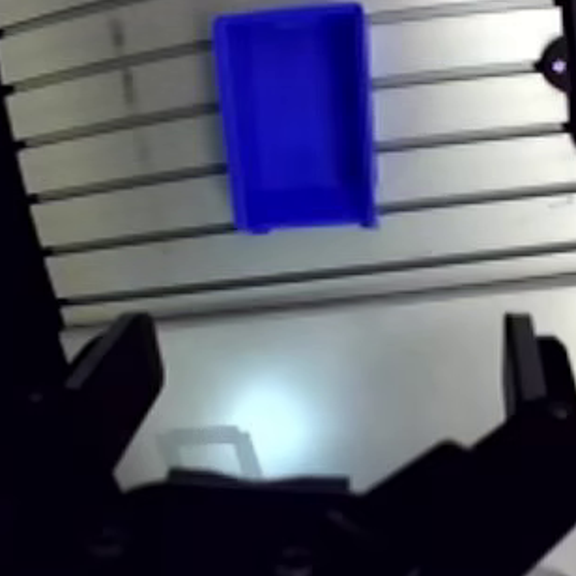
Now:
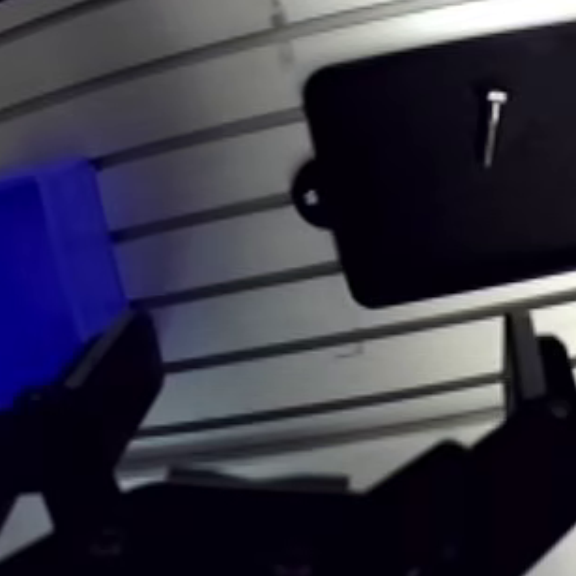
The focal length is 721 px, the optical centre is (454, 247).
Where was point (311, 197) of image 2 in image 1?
[558, 65]
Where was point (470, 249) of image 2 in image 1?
out of view
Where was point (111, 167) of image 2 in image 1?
[380, 24]
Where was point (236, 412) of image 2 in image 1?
[452, 252]
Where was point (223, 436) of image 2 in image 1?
[434, 276]
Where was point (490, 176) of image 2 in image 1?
out of view
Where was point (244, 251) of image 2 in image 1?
[491, 106]
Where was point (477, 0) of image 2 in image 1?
out of view
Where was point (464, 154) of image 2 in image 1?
out of view
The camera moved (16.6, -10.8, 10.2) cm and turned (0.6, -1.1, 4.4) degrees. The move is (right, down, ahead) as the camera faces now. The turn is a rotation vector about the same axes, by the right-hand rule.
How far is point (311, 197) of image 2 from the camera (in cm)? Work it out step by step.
In image 1: (558, 65)
Lens distortion: too large to triangulate
Depth by eye: about 42.7 cm
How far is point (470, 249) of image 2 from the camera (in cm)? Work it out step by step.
In image 1: out of view, so can't triangulate
Depth by eye: about 44.6 cm
